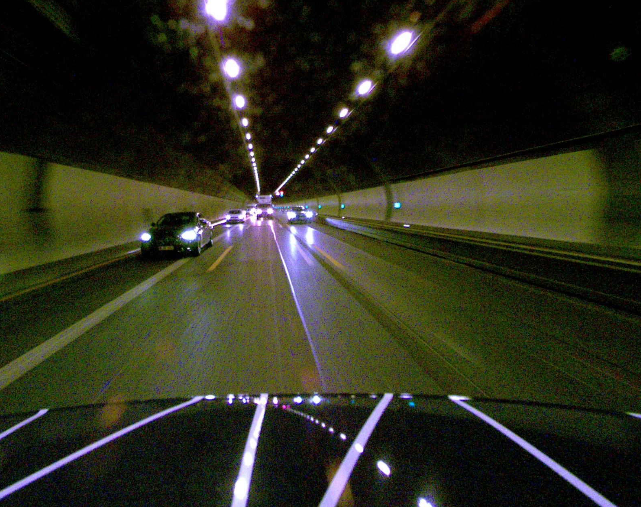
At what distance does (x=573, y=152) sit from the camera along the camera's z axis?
42.5 ft

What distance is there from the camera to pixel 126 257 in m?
12.0

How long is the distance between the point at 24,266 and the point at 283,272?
22.2 ft

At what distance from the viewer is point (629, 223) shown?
11.8 meters

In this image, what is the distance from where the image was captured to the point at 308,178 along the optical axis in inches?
2491

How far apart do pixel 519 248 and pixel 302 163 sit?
40.6 m

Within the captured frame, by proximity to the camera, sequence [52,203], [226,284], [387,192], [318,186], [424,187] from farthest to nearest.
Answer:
[318,186] → [387,192] → [424,187] → [52,203] → [226,284]

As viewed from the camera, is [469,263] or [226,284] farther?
[469,263]

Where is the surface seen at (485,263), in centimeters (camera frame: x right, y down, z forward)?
(343, 17, 861)

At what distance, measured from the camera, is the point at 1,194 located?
26.1 feet

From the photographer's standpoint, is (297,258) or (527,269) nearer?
(527,269)

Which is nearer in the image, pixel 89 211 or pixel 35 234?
pixel 35 234

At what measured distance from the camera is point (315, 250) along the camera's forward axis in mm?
13594

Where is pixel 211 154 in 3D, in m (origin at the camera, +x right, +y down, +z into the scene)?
(-8.79, -7.80, 27.57)

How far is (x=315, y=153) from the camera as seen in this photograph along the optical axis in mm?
38781

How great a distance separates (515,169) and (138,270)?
1470cm

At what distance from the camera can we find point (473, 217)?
19.4 m

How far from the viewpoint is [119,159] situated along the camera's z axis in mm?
13896

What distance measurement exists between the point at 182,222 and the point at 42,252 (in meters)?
5.52

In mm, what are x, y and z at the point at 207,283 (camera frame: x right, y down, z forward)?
(-2594, 678, 8094)

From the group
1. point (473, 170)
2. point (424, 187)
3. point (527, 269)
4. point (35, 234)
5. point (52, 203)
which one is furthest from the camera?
point (424, 187)

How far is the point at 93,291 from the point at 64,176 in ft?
18.7

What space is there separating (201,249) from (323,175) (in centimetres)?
4039
